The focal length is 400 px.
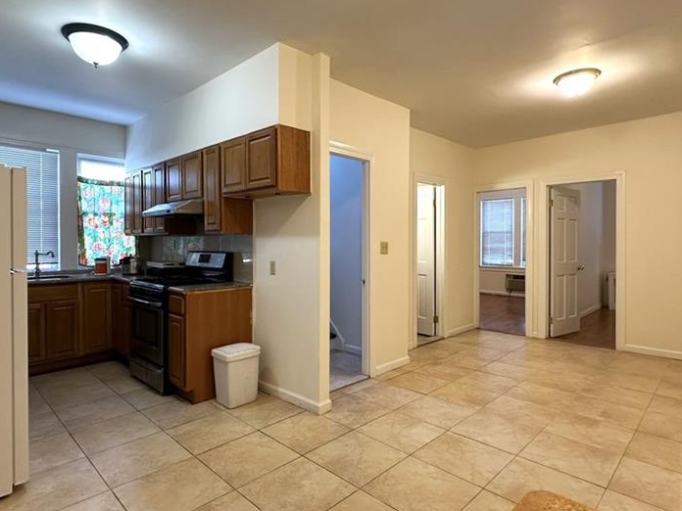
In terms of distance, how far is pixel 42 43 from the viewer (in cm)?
296

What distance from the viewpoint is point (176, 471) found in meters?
2.38

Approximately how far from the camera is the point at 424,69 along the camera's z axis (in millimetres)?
3409

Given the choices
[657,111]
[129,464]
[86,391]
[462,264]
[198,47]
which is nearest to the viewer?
[129,464]

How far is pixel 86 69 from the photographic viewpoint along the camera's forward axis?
3455 mm

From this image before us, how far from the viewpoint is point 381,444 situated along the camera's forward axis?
2.70 metres

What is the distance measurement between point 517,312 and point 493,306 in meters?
0.71

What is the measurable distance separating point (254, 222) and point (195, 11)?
1759 millimetres

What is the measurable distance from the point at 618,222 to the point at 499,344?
209 cm

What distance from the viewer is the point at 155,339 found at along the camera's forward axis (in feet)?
11.8

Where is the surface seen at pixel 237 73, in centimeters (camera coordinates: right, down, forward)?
(-89, -156, 339)

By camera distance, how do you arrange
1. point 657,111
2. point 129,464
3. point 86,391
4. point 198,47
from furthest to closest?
point 657,111 > point 86,391 > point 198,47 > point 129,464

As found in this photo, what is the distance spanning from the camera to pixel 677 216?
4588 mm

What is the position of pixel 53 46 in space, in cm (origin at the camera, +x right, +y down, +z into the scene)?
(-221, -161, 301)

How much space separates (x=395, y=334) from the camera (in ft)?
14.1

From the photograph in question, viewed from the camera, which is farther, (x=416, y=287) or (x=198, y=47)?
(x=416, y=287)

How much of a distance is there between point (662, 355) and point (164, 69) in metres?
6.08

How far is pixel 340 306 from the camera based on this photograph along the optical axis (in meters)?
4.98

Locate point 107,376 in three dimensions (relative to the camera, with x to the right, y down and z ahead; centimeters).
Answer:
(-238, 123, 407)

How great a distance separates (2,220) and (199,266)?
2.15 m

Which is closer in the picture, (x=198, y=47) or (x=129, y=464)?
(x=129, y=464)

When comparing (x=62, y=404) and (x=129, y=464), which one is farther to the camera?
(x=62, y=404)

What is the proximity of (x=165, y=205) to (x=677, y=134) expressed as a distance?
5.67 m
